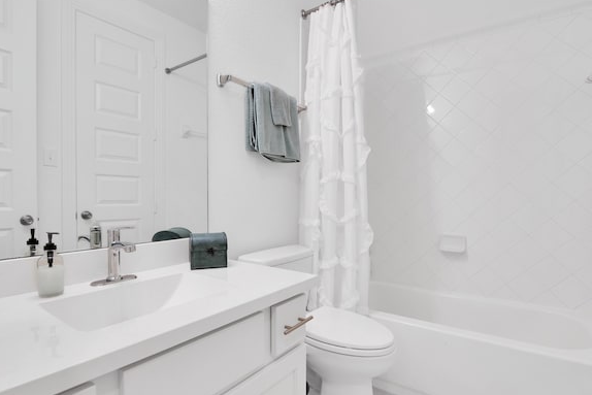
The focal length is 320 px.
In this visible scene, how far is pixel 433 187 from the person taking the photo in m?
2.22

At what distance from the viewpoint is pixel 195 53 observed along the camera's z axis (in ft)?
4.18

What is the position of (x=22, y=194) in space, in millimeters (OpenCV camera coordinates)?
(-710, -7, 843)

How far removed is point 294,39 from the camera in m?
1.84

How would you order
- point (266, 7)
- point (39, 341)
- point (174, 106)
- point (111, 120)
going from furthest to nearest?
point (266, 7)
point (174, 106)
point (111, 120)
point (39, 341)

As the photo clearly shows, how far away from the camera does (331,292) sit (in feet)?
5.50

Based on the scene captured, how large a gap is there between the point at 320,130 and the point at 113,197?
1067 mm

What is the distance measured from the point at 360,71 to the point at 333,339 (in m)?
1.30

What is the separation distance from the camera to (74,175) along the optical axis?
933 mm

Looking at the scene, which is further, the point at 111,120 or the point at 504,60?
the point at 504,60

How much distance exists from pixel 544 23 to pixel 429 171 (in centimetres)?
107

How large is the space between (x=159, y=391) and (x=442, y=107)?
7.45 ft

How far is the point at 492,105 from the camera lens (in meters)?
2.03

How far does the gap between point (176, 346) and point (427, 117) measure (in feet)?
7.15

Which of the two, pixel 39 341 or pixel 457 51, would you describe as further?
pixel 457 51

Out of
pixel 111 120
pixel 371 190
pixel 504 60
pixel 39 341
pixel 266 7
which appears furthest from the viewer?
pixel 371 190

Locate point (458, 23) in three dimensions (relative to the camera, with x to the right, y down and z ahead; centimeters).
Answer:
(109, -117, 213)

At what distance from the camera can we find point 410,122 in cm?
232

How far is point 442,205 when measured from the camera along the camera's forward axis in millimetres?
2186

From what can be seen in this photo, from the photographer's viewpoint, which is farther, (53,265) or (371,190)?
(371,190)

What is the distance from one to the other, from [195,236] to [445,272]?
1.77 metres

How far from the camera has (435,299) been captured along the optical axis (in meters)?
2.15

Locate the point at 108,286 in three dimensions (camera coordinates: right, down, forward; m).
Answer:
(-0.53, 0.25, 0.91)
